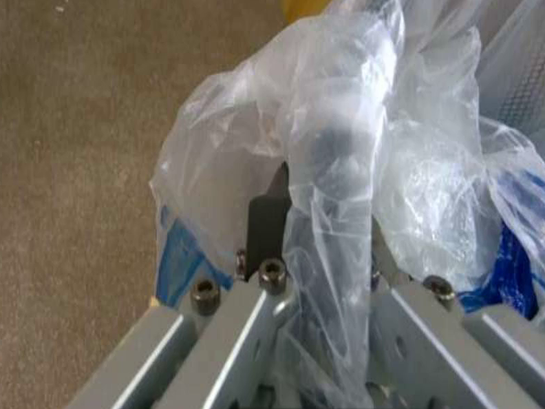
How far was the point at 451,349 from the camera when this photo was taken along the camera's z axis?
7.4cm

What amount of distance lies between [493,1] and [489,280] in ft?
0.330

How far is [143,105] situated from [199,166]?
48.5 cm

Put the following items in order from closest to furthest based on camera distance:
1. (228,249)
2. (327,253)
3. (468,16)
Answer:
(327,253)
(228,249)
(468,16)

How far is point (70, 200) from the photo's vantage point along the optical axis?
47.0cm

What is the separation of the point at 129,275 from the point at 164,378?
1.409 ft

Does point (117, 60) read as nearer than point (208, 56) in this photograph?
Yes

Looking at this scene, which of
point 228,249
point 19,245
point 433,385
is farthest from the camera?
point 19,245

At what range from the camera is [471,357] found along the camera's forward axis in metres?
0.072

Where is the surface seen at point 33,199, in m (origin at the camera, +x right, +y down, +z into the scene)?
(-0.327, -0.005, 0.451)

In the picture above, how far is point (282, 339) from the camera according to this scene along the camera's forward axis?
0.099 meters

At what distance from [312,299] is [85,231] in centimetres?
45.4

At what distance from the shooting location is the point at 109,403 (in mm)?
65

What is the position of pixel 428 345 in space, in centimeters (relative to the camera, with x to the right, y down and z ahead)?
(3.6, 2.4, 7.8)

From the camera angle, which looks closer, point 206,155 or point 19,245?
point 206,155

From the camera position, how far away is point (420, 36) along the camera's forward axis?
15.7cm

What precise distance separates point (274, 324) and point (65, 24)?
0.648 meters

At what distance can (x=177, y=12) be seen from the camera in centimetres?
68.3

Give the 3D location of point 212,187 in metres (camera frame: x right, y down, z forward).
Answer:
(-0.025, -0.005, 0.141)

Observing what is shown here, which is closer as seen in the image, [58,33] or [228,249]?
[228,249]

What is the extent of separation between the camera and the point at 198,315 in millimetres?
94

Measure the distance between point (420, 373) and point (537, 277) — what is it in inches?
3.77

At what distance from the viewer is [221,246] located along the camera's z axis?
14.0 cm
